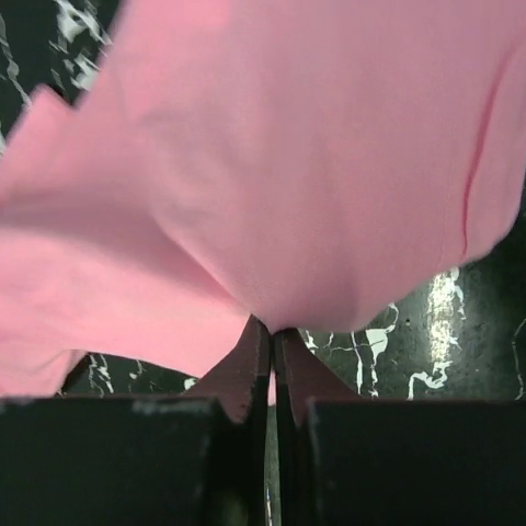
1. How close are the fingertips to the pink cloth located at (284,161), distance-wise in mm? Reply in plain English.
Measured from the fingertips, the pink cloth located at (284,161) is 112 mm away.
